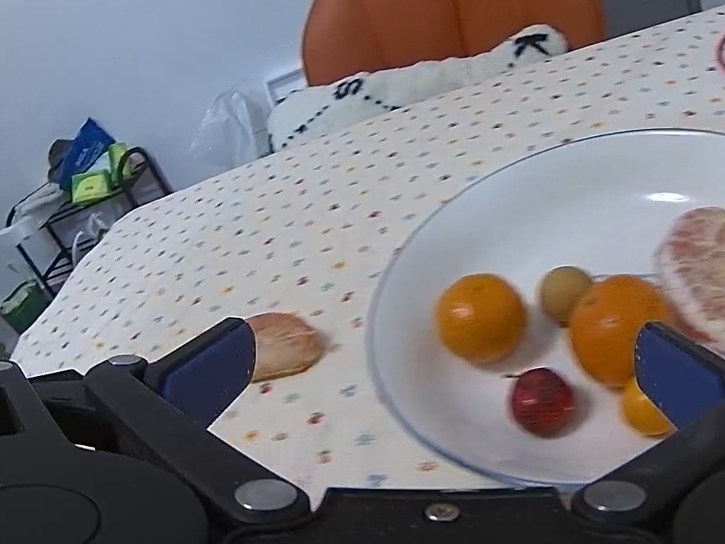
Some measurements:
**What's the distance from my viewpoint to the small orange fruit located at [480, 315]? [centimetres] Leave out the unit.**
23.8

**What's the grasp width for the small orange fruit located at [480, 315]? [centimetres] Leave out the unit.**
3.8

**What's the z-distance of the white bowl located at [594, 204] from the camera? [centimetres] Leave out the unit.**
30.5

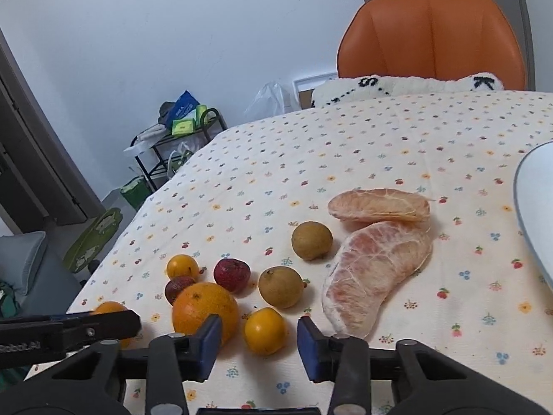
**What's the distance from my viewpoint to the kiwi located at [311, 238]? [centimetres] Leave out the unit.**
20.3

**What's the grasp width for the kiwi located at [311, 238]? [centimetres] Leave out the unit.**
2.7

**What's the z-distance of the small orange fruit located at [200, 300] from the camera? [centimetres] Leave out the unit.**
17.6

